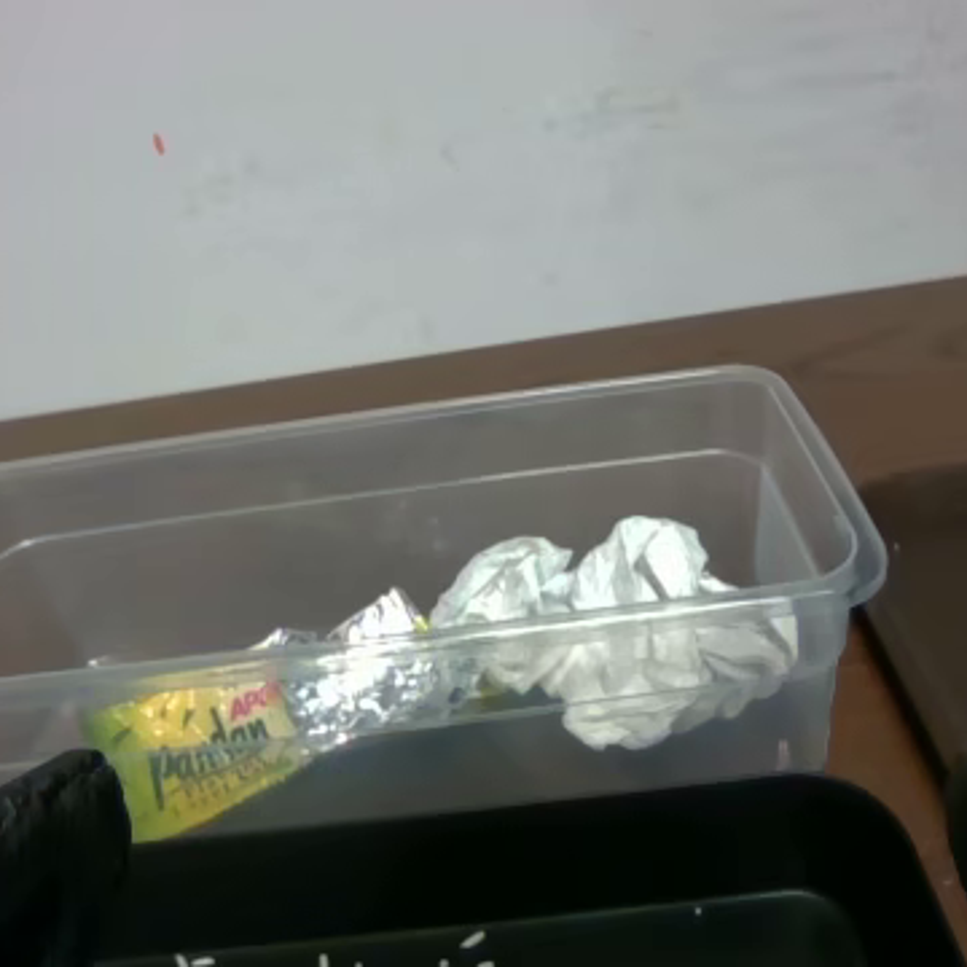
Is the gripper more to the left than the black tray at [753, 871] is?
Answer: yes
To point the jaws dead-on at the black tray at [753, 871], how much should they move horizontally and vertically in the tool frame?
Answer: 6.4 cm right / 13.7 cm down
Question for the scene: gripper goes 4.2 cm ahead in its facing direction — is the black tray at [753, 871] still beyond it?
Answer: yes
